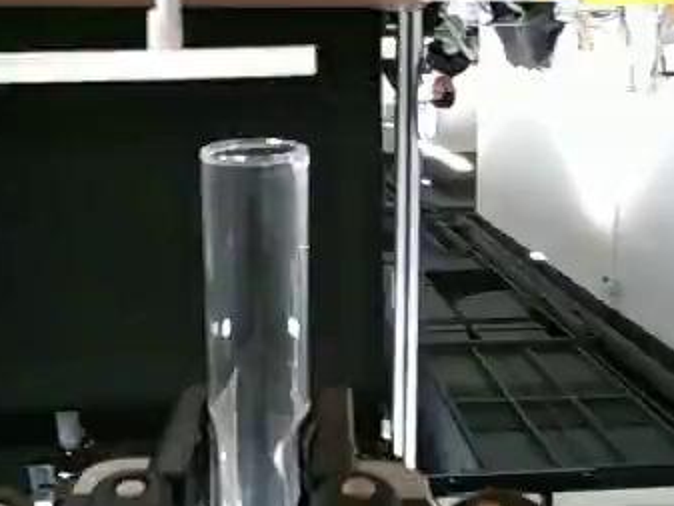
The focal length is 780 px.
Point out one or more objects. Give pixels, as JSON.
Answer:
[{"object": "glass tube", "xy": [255, 363]}]

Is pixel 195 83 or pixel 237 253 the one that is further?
pixel 195 83

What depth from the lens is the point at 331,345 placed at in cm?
150.1

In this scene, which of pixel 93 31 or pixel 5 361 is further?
pixel 5 361

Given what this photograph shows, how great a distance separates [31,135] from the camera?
1337 millimetres

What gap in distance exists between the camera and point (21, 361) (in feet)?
4.69

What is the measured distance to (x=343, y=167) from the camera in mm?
1428

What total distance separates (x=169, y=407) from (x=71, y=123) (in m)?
0.56

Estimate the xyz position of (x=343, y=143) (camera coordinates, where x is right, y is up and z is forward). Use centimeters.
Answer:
(1.0, 20.4, 141.8)

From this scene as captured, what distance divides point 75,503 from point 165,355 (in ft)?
4.56

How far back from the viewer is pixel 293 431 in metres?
0.14

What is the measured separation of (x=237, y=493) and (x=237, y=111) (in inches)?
50.47

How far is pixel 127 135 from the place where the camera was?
1362 mm

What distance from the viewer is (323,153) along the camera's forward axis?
4.651 feet

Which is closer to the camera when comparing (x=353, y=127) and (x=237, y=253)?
(x=237, y=253)

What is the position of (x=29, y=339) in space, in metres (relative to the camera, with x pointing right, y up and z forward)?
(-0.565, -0.156, 1.422)

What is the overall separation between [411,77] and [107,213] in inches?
23.59

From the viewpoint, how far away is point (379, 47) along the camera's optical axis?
1386 mm
